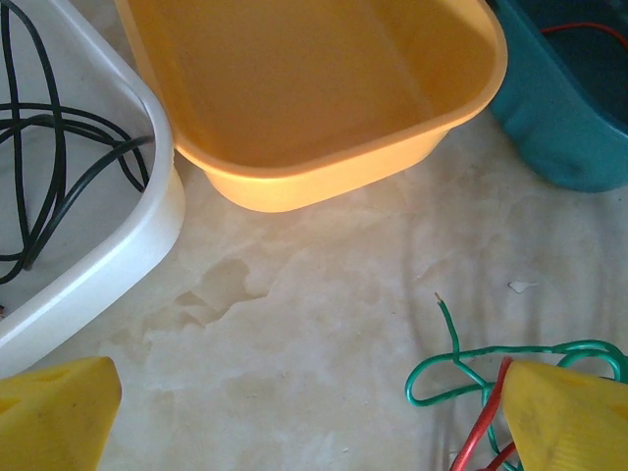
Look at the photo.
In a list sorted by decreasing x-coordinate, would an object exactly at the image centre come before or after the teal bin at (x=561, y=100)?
after
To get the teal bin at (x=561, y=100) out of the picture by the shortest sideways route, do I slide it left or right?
right
